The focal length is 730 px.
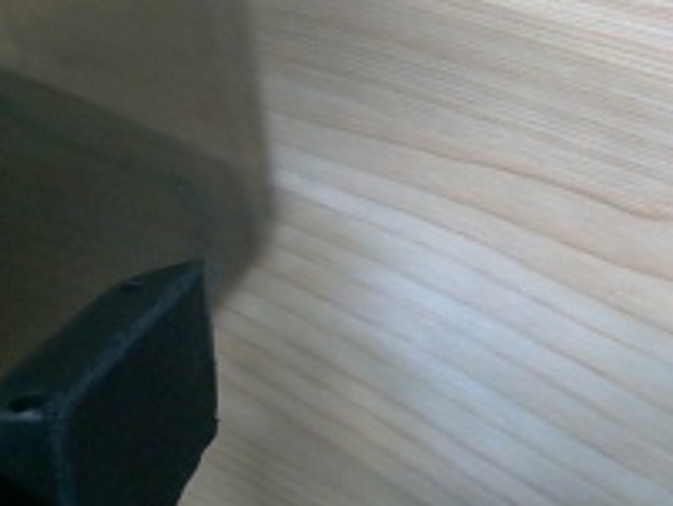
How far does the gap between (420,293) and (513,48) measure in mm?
86

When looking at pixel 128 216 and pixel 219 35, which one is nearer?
pixel 128 216

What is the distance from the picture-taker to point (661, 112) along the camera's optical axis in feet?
0.577

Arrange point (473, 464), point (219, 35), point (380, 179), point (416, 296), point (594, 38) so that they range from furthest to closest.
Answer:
point (219, 35), point (594, 38), point (380, 179), point (416, 296), point (473, 464)

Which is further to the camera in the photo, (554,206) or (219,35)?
(219,35)

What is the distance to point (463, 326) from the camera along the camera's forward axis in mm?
146

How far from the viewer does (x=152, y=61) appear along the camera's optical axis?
0.700ft

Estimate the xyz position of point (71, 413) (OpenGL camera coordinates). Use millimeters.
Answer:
(-23, -14, -67)

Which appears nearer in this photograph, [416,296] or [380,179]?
[416,296]

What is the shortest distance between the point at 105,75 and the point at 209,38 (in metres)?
0.030

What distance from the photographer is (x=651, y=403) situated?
0.129 metres

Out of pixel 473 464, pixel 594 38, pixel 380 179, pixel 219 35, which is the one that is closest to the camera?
pixel 473 464

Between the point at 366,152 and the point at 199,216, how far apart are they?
0.140 ft

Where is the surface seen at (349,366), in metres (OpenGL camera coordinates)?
(0.003, -0.022, -0.144)

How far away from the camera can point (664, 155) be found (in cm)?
16.7

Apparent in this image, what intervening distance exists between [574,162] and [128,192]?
0.107m

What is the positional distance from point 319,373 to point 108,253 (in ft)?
0.193

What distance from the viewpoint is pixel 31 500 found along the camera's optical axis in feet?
0.221

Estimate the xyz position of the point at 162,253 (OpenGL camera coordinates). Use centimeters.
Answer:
(-3.8, 0.0, -16.8)

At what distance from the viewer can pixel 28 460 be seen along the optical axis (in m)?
0.066

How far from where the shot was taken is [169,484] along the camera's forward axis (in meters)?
0.086

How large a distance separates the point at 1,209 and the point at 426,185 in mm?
101

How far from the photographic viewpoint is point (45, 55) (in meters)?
0.221
